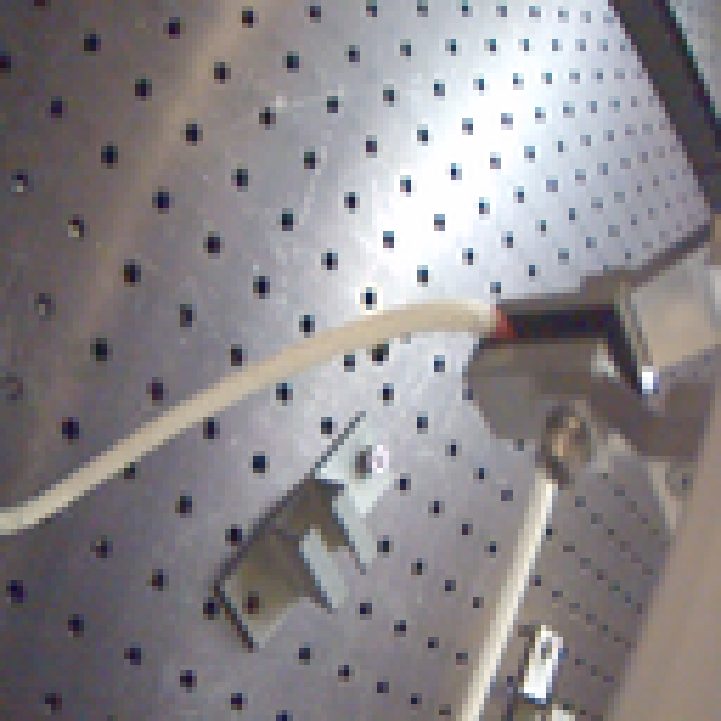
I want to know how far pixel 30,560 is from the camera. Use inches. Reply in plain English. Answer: About 7 inches from the camera.
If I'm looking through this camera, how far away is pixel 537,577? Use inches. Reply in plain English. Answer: Depth: 14 inches.
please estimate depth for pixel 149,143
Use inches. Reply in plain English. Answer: I'd estimate 8 inches.
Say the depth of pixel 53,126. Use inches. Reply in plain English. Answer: It's about 8 inches away.
